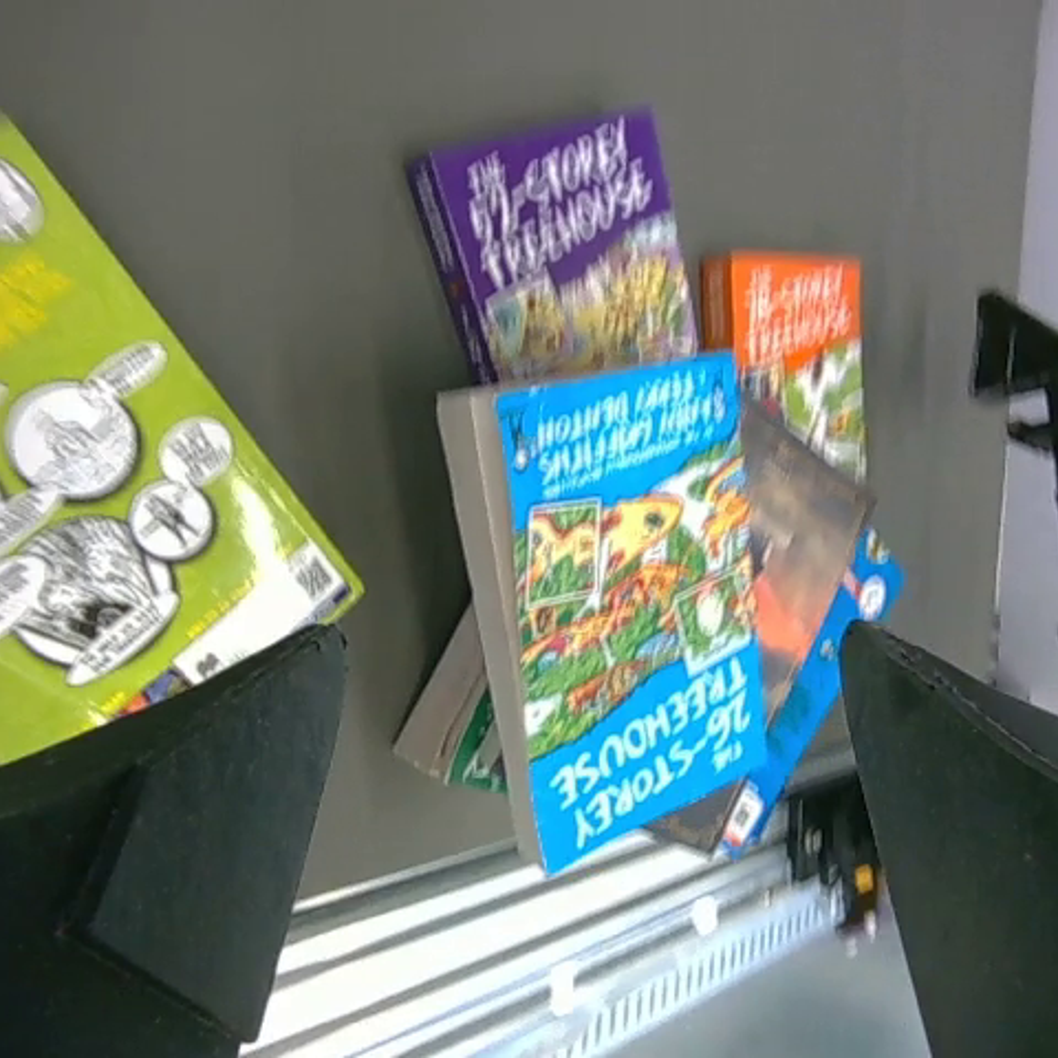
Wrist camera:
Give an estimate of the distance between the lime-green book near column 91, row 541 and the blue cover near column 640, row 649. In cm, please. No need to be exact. Approximately 21 centimetres
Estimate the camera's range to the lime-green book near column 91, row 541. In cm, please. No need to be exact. Approximately 27 centimetres
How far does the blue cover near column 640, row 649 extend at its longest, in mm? Approximately 192 millimetres
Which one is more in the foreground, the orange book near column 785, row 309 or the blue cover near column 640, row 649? The blue cover
